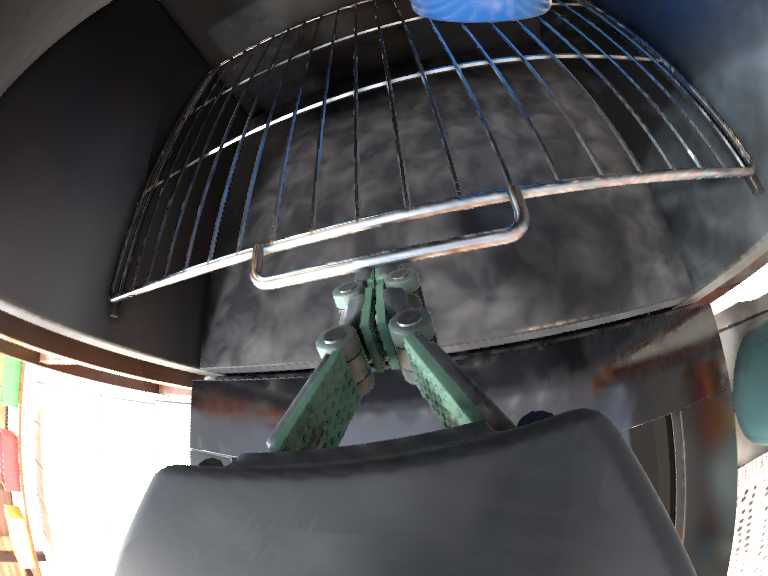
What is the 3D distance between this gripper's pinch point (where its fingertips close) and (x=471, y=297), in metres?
0.17

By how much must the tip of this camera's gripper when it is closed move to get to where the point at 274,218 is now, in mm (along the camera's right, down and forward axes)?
(-72, -47, 30)

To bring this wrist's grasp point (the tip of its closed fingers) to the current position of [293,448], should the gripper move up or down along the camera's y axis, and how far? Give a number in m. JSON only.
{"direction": "down", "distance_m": 0.044}

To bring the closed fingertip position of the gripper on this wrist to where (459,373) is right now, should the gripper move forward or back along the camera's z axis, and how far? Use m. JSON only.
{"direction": "back", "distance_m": 0.082}

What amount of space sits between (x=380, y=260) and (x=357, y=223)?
1.26 inches

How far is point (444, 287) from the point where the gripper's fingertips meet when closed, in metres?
0.17

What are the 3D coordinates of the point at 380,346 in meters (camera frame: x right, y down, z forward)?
(-0.001, 0.024, 0.128)

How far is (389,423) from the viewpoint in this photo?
307 mm

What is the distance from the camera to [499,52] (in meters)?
0.45

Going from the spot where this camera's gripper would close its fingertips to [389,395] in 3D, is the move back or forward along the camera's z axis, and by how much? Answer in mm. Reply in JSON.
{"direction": "forward", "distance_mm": 149}

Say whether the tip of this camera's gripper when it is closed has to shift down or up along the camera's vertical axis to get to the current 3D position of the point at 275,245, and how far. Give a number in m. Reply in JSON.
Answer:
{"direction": "up", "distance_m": 0.027}

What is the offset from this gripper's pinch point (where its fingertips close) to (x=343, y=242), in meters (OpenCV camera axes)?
(-0.048, -0.056, 0.212)

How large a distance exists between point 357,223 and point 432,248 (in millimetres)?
49

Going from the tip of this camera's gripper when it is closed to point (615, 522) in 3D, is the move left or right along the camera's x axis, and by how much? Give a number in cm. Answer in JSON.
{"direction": "right", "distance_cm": 2.9}

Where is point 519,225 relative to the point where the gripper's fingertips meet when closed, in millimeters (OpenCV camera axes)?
(69, -31, -27)

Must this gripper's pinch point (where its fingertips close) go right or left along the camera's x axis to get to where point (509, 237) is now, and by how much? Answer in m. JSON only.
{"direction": "right", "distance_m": 0.063}

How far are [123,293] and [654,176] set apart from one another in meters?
0.45

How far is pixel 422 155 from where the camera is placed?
1.310 ft

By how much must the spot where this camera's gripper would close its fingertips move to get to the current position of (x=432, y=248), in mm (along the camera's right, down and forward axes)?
(26, -19, -17)

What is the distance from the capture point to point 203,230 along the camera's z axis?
434mm
